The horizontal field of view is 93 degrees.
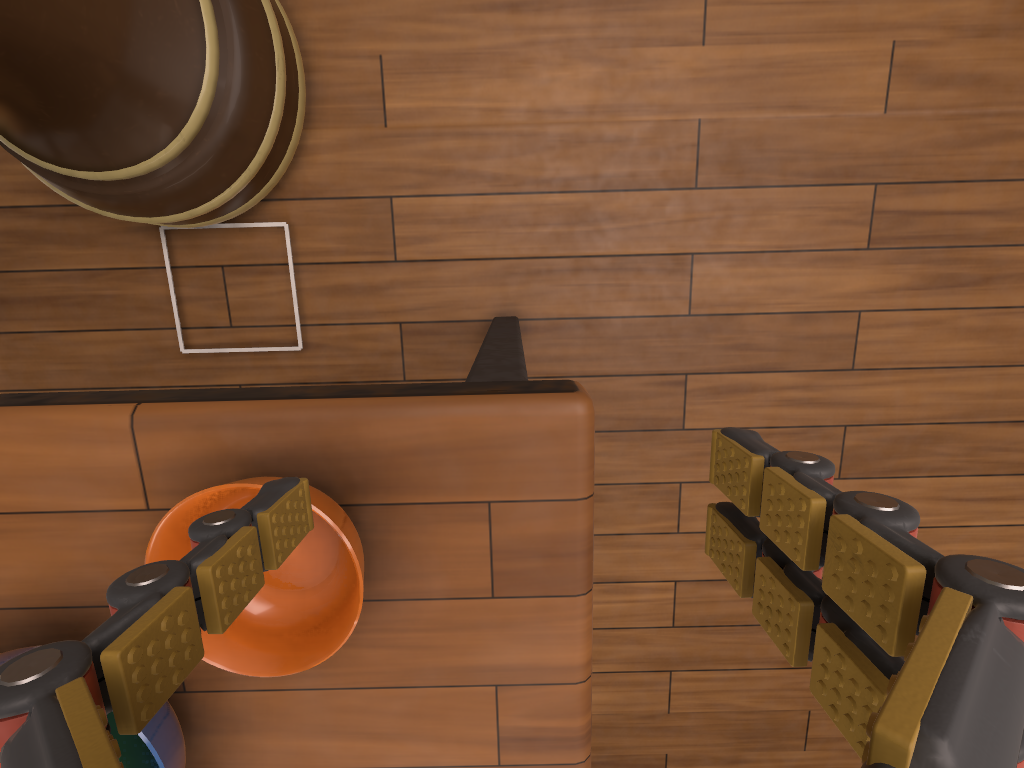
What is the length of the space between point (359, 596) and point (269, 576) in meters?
0.072

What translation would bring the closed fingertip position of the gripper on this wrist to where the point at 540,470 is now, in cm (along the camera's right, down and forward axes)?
(1.6, 0.9, 10.1)

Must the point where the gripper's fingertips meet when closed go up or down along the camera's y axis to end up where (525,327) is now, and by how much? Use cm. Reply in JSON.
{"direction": "up", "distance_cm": 16.1}

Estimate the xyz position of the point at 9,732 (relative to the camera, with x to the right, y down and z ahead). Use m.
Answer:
(-0.079, 0.055, 0.077)

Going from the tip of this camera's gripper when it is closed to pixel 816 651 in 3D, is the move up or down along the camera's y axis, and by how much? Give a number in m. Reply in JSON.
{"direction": "down", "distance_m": 0.021}

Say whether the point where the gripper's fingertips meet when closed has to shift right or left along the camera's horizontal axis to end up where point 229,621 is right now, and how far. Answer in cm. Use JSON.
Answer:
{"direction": "left", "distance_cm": 6.7}

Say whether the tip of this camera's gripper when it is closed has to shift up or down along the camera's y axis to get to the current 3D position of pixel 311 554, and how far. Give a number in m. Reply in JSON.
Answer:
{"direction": "down", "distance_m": 0.056}

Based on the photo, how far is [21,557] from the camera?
277mm

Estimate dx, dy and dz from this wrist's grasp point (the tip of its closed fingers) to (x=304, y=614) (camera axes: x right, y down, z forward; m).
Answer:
(-0.113, 0.089, 0.105)

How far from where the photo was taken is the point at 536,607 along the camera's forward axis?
0.932 ft

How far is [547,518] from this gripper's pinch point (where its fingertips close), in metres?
0.115

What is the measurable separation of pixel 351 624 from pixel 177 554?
96 mm

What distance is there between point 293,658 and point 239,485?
0.324 ft

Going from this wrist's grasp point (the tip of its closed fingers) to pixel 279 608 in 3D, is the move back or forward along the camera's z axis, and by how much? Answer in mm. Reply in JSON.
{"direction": "forward", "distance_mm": 106}

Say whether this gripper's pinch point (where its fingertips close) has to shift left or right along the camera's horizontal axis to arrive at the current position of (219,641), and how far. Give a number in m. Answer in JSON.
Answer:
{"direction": "left", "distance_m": 0.149}

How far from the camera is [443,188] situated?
100.7 cm

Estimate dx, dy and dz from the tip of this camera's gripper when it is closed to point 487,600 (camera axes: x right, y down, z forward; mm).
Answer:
(-13, 88, 118)

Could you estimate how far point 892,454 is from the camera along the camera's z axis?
113.1 centimetres

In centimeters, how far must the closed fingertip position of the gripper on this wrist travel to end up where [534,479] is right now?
10.4

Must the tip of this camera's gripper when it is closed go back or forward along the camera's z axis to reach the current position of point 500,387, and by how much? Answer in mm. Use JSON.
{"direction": "forward", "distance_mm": 113}
